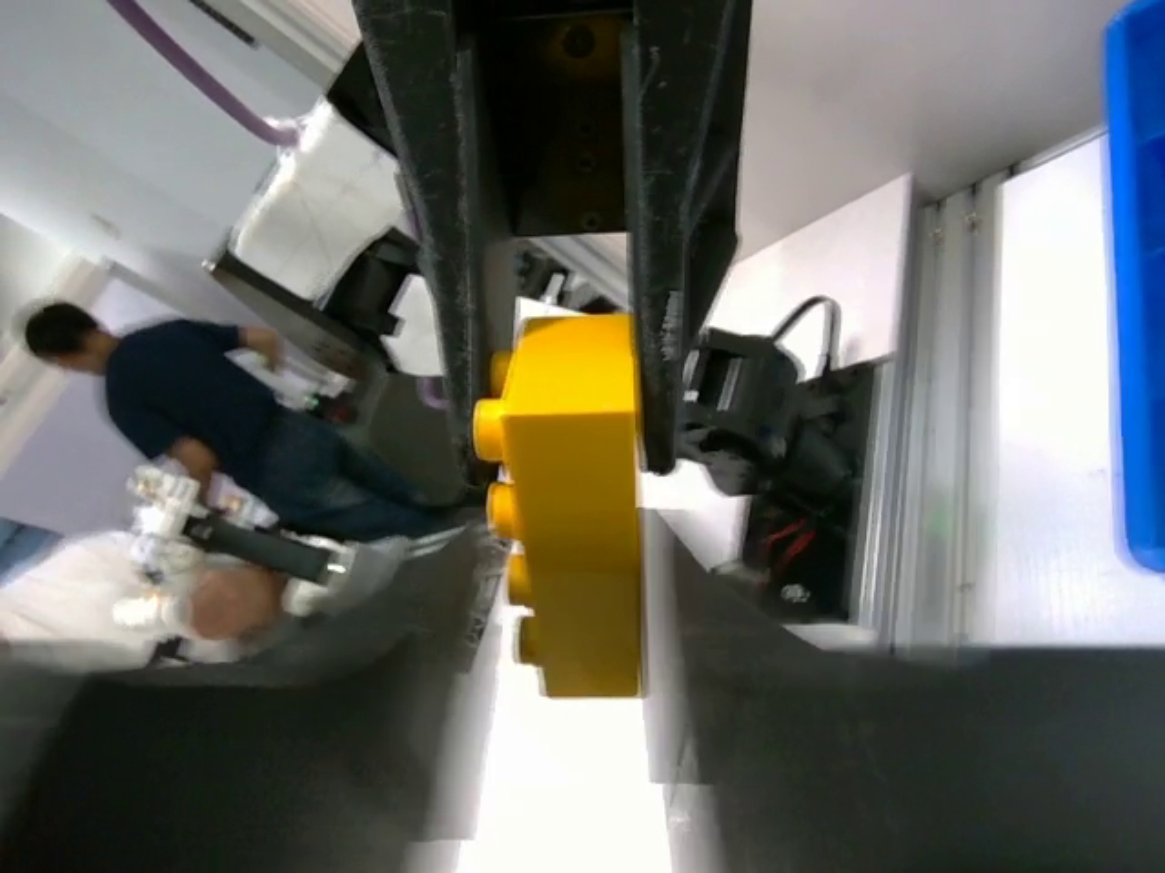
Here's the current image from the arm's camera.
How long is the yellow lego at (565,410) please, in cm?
6.8cm
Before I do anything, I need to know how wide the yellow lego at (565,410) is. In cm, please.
2.3cm
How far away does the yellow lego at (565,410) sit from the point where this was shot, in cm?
9.9cm
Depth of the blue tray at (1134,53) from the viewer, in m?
0.397m
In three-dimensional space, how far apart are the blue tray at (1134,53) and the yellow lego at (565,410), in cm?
47.5cm
